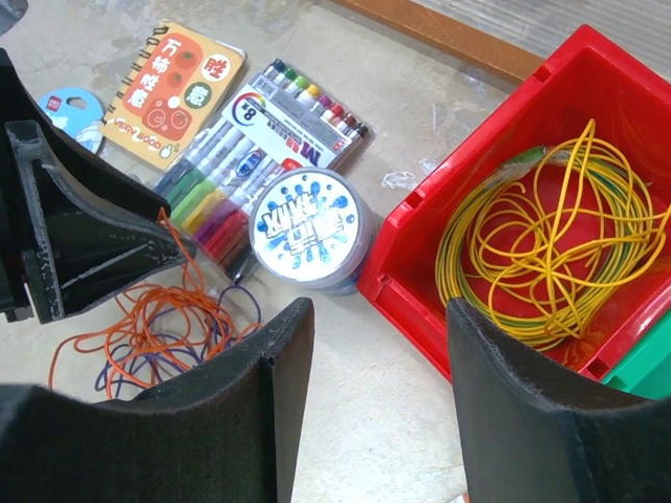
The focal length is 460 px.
Give me the range from the camera to point (192, 312).
A: 33.2 cm
B: 71.0 cm
A: 33.2 cm
How much extra distance from the camera does point (128, 52) have compared with point (30, 464)?
A: 35.8 cm
B: 20.7 cm
A: 35.8 cm
Can you see whether point (129, 46) or point (617, 297) is farther from the camera?
A: point (617, 297)
B: point (129, 46)
B: point (129, 46)
Tell me how far into the scene the red bin @ (425, 210) sits, measured from the camera.
A: 22.7 cm
B: 6.3 cm
C: 12.0 cm
A: 22.7 cm
How far is point (192, 312) to the red bin @ (425, 210)?
A: 6.9 cm
B: 19.0 cm
C: 11.4 cm
B: 19.0 cm
camera to point (468, 87) distance pls
A: 30.7 cm
B: 59.3 cm
A: 30.7 cm
